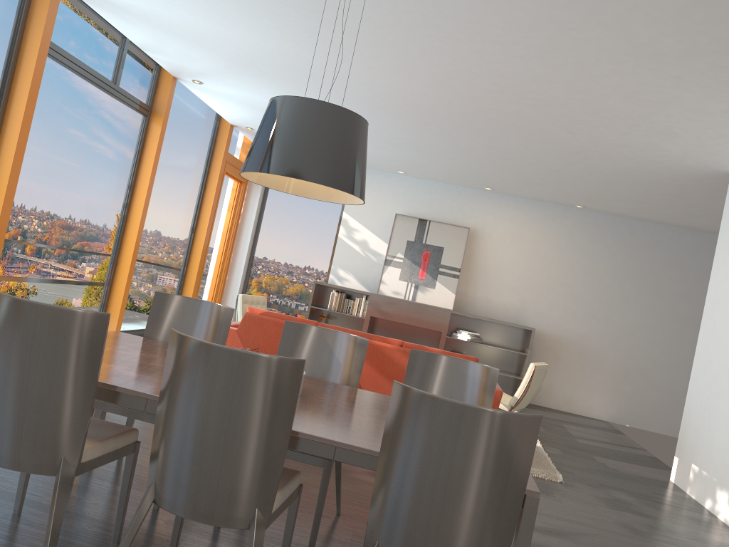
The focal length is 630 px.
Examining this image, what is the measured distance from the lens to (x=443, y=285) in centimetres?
982

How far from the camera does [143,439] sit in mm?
3981

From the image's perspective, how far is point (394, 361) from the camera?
5338 mm

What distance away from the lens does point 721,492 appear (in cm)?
519

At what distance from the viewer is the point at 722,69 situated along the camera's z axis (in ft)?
13.8

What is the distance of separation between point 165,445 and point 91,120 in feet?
16.8

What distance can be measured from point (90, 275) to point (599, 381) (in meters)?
7.38

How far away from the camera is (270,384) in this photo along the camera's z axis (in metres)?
1.99

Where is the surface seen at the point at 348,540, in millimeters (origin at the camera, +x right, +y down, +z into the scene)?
(-79, 1341, 3111)

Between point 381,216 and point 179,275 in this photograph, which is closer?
point 179,275

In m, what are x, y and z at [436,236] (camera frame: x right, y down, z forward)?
(1.13, -0.49, 10.01)

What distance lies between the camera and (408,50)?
503cm

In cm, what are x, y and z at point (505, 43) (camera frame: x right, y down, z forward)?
(101, -160, 451)

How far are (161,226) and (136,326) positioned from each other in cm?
133

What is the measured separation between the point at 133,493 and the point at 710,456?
4832 mm

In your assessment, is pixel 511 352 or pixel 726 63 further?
pixel 511 352

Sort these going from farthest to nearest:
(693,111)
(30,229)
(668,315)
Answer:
(668,315) > (30,229) > (693,111)

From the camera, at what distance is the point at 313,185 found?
307 centimetres

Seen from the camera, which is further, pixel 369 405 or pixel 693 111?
pixel 693 111

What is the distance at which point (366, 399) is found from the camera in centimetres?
304

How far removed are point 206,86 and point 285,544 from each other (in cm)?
612

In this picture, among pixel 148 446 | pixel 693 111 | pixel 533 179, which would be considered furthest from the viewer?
pixel 533 179

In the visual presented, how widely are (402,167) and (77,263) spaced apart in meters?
4.99
